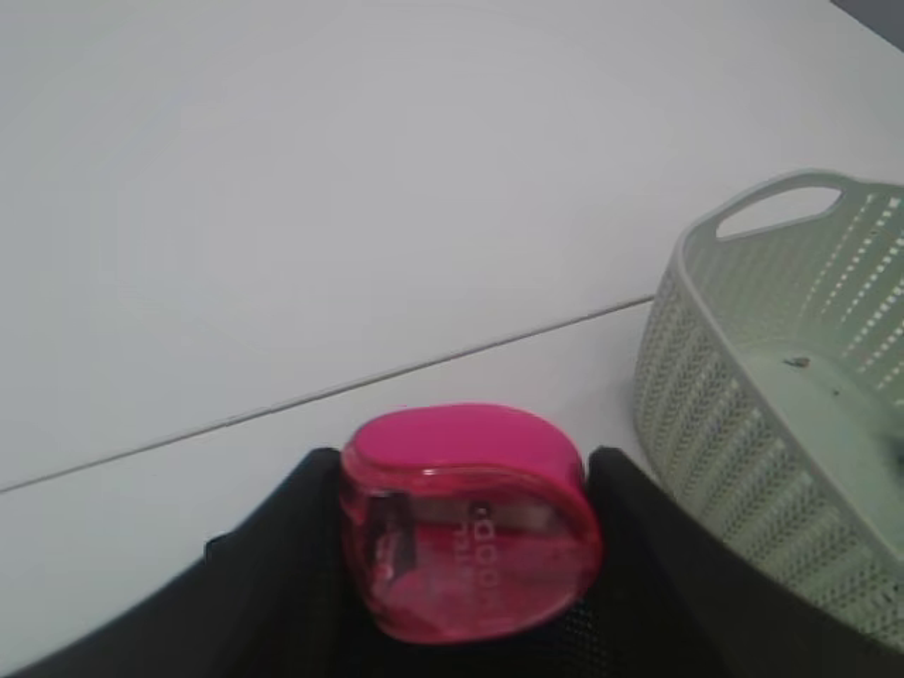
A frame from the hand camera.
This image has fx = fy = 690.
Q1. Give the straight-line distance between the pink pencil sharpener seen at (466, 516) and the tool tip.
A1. 18 millimeters

